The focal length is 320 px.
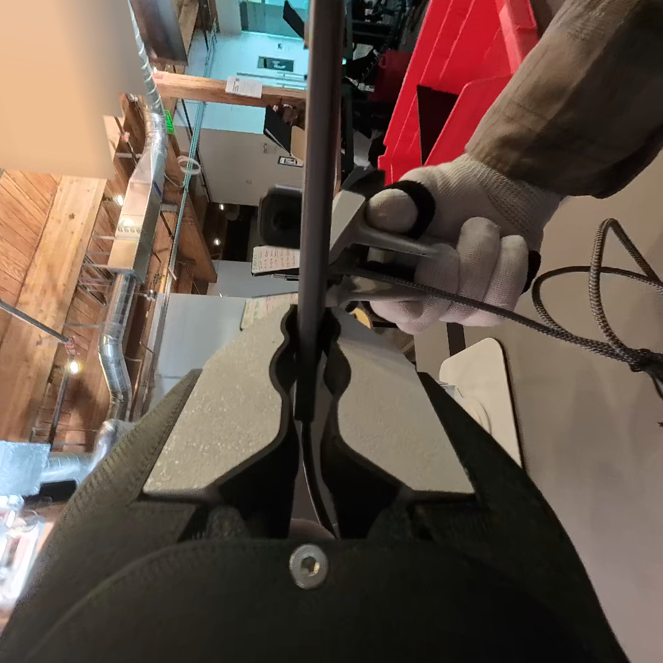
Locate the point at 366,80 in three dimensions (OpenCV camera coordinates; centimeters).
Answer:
(33.0, -243.0, 324.8)

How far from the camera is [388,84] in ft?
9.837

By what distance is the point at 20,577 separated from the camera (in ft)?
5.998

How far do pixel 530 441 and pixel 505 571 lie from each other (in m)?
0.364

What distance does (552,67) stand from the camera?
0.596 feet

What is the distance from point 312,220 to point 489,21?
0.562 meters

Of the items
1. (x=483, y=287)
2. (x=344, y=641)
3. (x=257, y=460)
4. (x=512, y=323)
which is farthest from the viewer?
(x=512, y=323)

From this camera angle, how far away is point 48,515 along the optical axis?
97.55 inches

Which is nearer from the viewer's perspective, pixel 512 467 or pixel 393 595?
pixel 393 595

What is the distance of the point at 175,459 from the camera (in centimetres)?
6.6

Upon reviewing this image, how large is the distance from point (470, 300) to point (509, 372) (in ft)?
0.918

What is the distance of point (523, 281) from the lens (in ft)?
0.589

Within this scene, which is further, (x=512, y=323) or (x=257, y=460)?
(x=512, y=323)

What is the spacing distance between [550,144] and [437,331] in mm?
423

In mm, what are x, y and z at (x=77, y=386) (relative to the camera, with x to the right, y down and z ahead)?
(-3012, 660, 3594)

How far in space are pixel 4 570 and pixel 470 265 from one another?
3.131 metres

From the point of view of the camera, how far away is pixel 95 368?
375.7 centimetres

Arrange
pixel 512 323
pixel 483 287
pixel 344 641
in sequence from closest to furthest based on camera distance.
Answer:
pixel 344 641, pixel 483 287, pixel 512 323

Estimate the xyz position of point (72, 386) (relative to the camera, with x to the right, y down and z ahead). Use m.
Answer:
(-2.988, 0.639, 3.503)

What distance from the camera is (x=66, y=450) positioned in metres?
3.184

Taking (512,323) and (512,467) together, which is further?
(512,323)

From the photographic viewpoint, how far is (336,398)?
10.3cm

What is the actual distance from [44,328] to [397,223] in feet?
10.326
